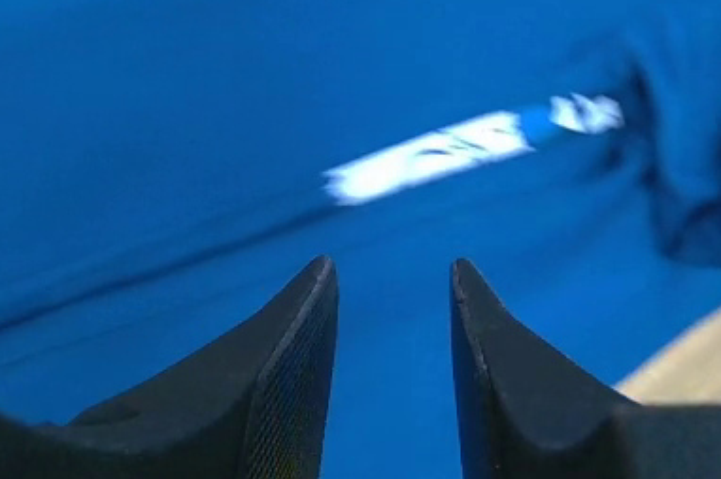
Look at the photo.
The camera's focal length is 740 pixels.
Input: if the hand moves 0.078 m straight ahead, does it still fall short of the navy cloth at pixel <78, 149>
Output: no
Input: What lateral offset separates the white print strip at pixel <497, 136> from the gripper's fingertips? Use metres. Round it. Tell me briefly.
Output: Estimate: 0.03 m right.
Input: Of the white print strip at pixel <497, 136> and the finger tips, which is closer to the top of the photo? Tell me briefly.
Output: The white print strip at pixel <497, 136> is nearer the top of the photo than the finger tips.
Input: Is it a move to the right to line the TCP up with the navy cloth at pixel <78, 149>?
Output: no
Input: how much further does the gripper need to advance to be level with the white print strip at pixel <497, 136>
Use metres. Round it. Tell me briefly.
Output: Roughly 0.11 m ahead of the tips.
